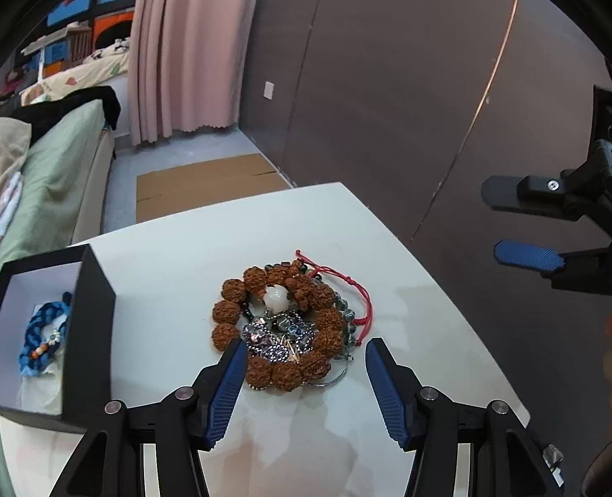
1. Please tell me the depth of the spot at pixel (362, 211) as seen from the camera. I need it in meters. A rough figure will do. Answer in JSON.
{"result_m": 0.30}
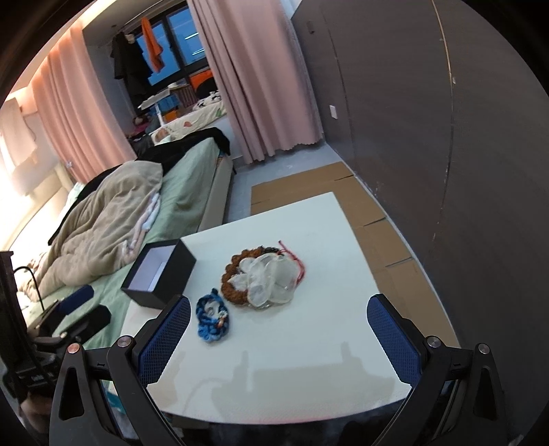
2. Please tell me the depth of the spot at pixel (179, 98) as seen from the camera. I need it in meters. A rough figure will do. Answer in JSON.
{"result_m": 1.88}
